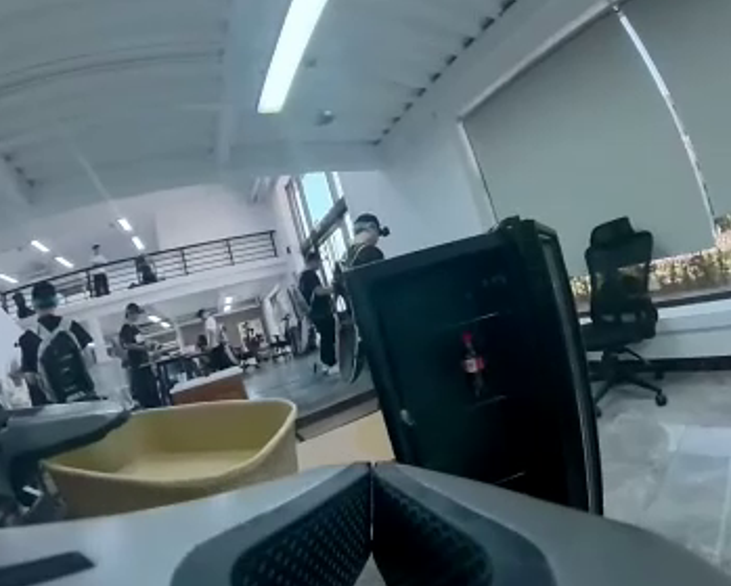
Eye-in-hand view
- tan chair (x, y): not in this picture
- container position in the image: <168, 453>
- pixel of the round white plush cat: not in view
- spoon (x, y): no spoon in view
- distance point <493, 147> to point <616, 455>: 2.29 meters
